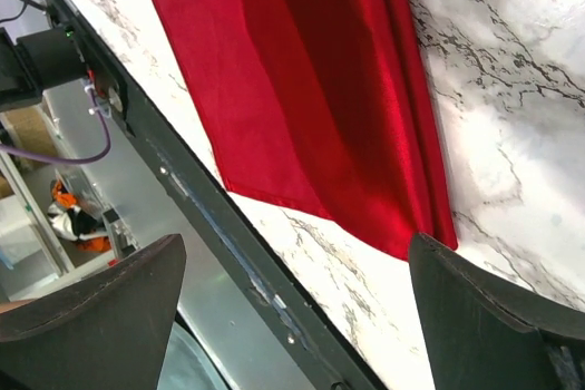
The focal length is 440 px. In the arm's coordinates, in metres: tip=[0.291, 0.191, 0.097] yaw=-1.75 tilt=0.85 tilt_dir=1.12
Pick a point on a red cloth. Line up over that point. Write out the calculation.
Red cloth: at (283, 10)
Spot straight below the gripper: (425, 157)
Gap right in the picture ≈ -0.084 m
Gap up in the picture ≈ 0.046 m
Picture right, in the arm's axes = (cos(yaw), sin(yaw)) = (cos(-1.75), sin(-1.75)) = (-0.178, -0.984)
Picture up, in the arm's axes = (-sin(yaw), cos(yaw)) = (0.984, -0.178)
Move = gap right × picture right + gap up × picture up = -0.084 × (-0.178, -0.984) + 0.046 × (0.984, -0.178) = (0.060, 0.074) m
Goal = tip + move = (0.291, 0.191) + (0.060, 0.074) = (0.351, 0.265) m
Length of the move = √(0.060² + 0.074²) = 0.095 m
Lined up before the move (within 0.02 m)? 0.095 ≥ 0.02, so no
